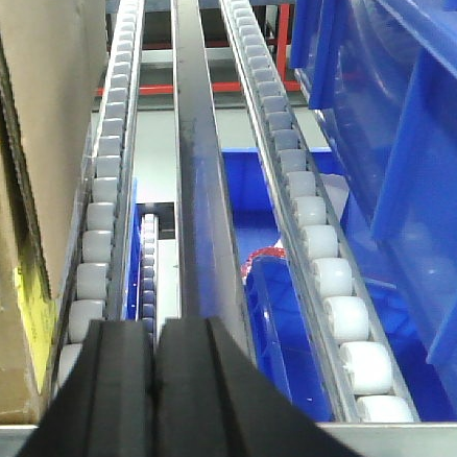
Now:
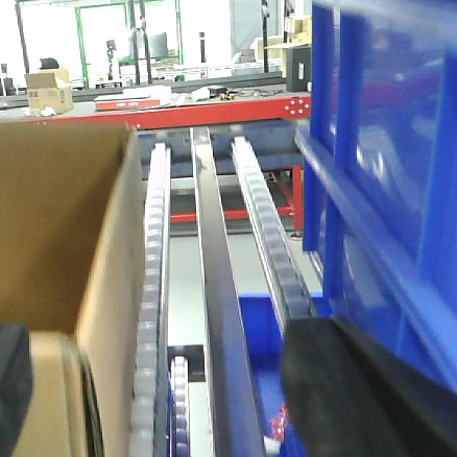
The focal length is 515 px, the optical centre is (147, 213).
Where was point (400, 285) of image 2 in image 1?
[419, 19]
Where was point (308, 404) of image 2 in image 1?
on the gripper
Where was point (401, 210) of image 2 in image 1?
out of view
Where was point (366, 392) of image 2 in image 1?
on the gripper
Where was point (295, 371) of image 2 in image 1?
on the gripper
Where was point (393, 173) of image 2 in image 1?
out of view
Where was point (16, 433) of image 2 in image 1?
on the gripper
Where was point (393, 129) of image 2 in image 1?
out of view
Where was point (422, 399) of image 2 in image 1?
on the gripper
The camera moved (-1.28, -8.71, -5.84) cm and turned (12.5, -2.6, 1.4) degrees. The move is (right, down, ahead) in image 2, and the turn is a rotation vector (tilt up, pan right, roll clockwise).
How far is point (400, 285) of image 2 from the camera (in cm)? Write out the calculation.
Same point in image 1: (419, 19)
Lens distortion: small
Corrected for the turn = (419, 19) rotated by (-12.5, 2.6, -1.4) degrees = (430, 130)
Parallax in y = 130 - 285 = -155 px
Pixels from centre = 130 - 213 = -83 px
Depth = (focal length * move down - pixels from centre * move ahead) / parallax = (515 * (-8.71) - (-83) * (-5.84)) / (-155) = (-4485.65 - 484.72) / (-155) = -4970.37 / (-155) = 32.1 cm
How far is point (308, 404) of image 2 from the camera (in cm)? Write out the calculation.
Same point in image 1: it moves with the camera, so can't triangulate
Estimated depth ≈ 10.0 cm
